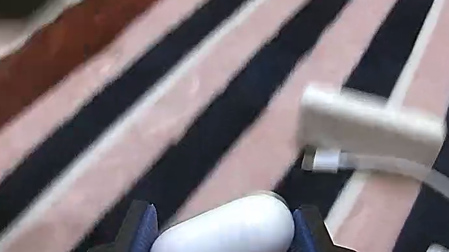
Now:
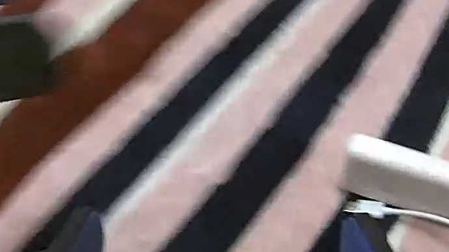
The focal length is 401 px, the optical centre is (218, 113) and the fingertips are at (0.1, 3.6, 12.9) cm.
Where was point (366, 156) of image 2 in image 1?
[323, 107]
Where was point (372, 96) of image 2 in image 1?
[325, 67]
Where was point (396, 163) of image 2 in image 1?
[352, 113]
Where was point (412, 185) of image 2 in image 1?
[369, 134]
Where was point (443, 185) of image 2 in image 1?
[399, 131]
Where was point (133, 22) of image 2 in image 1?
[96, 8]
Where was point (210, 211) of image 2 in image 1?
[163, 168]
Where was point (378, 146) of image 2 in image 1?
[331, 95]
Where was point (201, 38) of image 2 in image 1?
[160, 21]
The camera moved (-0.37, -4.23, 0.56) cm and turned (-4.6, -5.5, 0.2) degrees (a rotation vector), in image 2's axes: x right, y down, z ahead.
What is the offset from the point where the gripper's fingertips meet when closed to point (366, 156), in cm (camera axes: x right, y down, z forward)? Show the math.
Same point in image 1: (323, 107)
Lens distortion: small
Corrected for the turn = (323, 107) rotated by (4.6, 5.5, -0.2) degrees = (366, 74)
Parallax in y = 74 − 156 = -82 px
Pixels from centre = 74 − 113 = -39 px
Depth = (focal length × move down − pixels from centre × move ahead) ÷ parallax = (401 × (-4.23) − (-39) × 0.56) ÷ (-82) = (-1696.23 − (-21.84)) ÷ (-82) = -1674.39 ÷ (-82) = 20.4 cm
Right of the camera ≈ 8.0 cm
Down from the camera ≈ 2.3 cm
Offset = (right, down, depth) − fingertips = (8.0, 2.3, 20.4) − (0.1, 3.6, 12.9) = (7.9, -1.3, 7.5) cm
Between the fingers? no
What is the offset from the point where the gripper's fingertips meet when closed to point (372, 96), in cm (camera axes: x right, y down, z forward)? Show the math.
Same point in image 1: (325, 67)
Lens distortion: small
Corrected for the turn = (325, 67) rotated by (4.6, 5.5, -0.2) degrees = (369, 32)
Parallax in y = 32 − 96 = -64 px
Pixels from centre = 32 − 113 = -81 px
Depth = (focal length × move down − pixels from centre × move ahead) ÷ parallax = (401 × (-4.23) − (-81) × 0.56) ÷ (-64) = (-1696.23 − (-45.36)) ÷ (-64) = -1650.87 ÷ (-64) = 25.8 cm
Right of the camera ≈ 10.5 cm
Down from the camera ≈ -1.1 cm
Offset = (right, down, depth) − fingertips = (10.5, -1.1, 25.8) − (0.1, 3.6, 12.9) = (10.4, -4.7, 12.9) cm
Between the fingers? no
